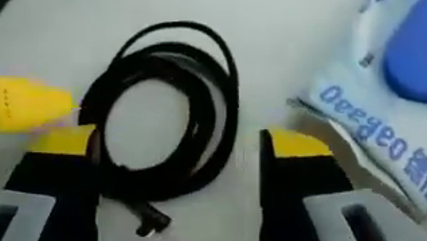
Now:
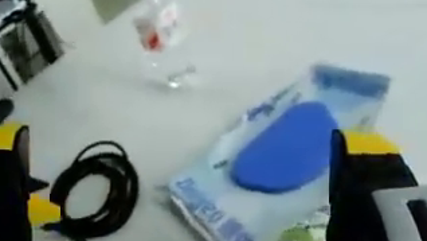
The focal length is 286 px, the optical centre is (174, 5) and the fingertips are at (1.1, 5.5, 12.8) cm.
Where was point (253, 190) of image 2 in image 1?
[421, 102]
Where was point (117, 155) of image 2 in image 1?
[188, 46]
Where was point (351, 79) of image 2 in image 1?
out of view
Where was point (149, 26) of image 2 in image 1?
out of view
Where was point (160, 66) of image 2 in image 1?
out of view
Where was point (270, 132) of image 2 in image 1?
[414, 19]
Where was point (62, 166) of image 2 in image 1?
[96, 70]
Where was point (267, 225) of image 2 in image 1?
out of view
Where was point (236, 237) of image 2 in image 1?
out of view
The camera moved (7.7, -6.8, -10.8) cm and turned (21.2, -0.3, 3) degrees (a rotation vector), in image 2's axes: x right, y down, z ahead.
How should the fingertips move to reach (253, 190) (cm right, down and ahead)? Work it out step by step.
Match in image 1: (421, 102)
Lens distortion: too large to triangulate
Depth: about 19.0 cm
Right of the camera: about 6.4 cm
Down from the camera: about 15.0 cm
Offset = (right, down, depth) - fingertips = (6.4, 15.0, 19.0) - (1.1, 5.5, 12.8) = (5.3, 9.5, 6.2) cm
Between the fingers? no
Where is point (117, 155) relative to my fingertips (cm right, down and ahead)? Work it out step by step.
Match in image 1: (188, 46)
Lens distortion: too large to triangulate
Depth: about 28.0 cm
Right of the camera: about -6.3 cm
Down from the camera: about 16.5 cm
Offset = (right, down, depth) - fingertips = (-6.3, 16.5, 28.0) - (1.1, 5.5, 12.8) = (-7.4, 11.0, 15.2) cm
Between the fingers? no
